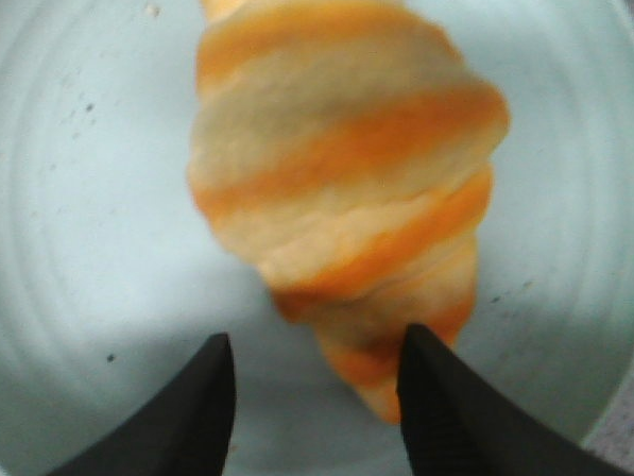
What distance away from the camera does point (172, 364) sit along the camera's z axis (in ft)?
0.464

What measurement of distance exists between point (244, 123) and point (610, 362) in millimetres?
114

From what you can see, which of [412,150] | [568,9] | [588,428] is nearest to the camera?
[412,150]

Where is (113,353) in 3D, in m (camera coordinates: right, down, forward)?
(-0.054, 0.031, 0.141)

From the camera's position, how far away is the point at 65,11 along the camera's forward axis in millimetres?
151

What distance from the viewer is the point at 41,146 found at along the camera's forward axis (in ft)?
0.484

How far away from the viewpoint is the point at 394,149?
4.48 inches

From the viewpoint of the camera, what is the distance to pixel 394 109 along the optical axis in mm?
116

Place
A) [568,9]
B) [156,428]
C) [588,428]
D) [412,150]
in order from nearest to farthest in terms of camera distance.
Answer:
[156,428] < [412,150] < [588,428] < [568,9]

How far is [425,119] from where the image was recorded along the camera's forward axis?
0.380 feet

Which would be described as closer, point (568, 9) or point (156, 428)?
point (156, 428)

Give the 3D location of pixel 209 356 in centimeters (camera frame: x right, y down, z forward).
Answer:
(-2.0, 2.2, 10.0)

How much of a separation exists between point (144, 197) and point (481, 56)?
0.113 metres

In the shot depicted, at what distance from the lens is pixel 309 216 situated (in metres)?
0.114

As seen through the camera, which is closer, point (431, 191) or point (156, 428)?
point (156, 428)

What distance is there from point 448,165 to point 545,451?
2.63 inches

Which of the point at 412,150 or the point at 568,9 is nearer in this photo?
the point at 412,150

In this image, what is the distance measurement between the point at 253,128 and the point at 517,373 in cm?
10.1

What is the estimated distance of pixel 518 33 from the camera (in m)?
0.163

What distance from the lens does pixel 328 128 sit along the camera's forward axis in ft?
0.374

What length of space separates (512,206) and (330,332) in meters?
0.072

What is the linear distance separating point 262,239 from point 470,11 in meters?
0.107

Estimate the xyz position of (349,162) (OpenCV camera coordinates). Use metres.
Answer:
(0.007, -0.016, 0.112)
